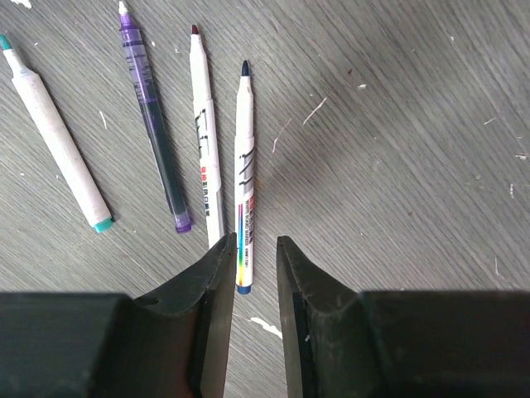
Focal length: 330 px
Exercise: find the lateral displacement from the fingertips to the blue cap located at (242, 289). 0.9 cm to the left
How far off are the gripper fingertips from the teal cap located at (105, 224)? 10.5 cm
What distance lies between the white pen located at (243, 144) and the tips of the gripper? 5.1 cm
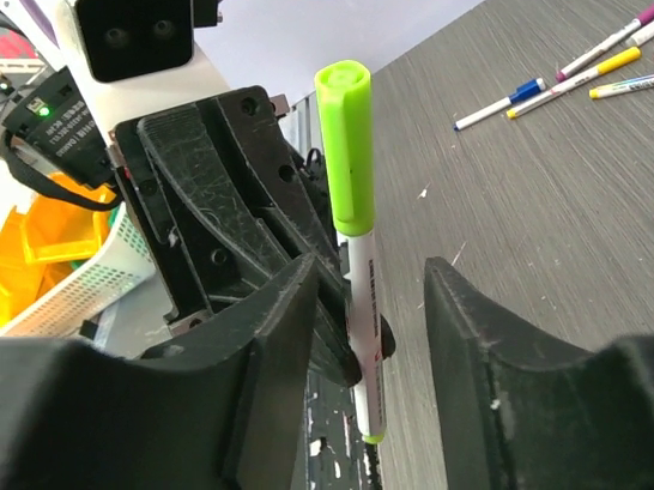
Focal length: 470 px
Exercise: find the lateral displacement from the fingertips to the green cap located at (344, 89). 0.5 cm to the left
